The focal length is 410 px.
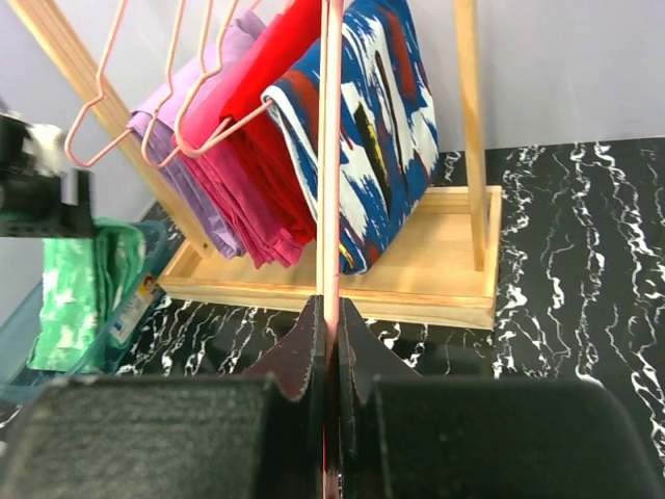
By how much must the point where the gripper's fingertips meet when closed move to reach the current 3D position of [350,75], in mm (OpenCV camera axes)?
(16, -206, 274)

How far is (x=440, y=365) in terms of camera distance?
20.89 inches

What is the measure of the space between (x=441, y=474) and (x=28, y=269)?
41.09 inches

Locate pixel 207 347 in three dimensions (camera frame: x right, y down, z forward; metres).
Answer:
(-0.211, 0.153, 0.661)

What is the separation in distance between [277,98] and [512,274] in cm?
41.7

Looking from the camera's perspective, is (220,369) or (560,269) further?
(220,369)

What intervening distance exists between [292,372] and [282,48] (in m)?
0.442

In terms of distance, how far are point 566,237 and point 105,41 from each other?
3.197 ft

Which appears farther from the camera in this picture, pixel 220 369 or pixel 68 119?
pixel 68 119

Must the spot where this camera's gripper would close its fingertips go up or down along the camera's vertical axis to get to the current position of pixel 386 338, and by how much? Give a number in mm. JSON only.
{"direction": "down", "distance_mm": 101}

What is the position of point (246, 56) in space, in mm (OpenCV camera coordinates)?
(-106, -232, 476)

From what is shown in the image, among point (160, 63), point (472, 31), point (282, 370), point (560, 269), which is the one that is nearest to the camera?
point (282, 370)

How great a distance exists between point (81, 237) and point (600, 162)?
0.837 metres

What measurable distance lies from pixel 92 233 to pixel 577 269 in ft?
2.286

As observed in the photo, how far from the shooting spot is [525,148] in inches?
30.35

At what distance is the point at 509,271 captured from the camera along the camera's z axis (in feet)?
1.957

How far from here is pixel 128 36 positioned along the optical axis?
2.738 feet

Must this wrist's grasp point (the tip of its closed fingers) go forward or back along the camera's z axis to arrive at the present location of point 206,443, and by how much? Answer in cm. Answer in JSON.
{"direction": "back", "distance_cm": 11.5}

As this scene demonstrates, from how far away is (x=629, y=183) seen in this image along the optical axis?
643mm

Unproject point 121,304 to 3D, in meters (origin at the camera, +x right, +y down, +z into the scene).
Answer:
(-0.357, 0.083, 0.669)

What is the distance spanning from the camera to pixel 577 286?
21.65 inches

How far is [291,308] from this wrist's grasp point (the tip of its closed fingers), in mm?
519

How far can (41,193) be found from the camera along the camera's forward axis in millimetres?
513

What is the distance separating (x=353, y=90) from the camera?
0.429m

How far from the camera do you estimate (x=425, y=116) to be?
53.8 centimetres

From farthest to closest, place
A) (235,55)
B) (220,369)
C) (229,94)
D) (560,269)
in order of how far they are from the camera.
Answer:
(220,369) → (560,269) → (235,55) → (229,94)
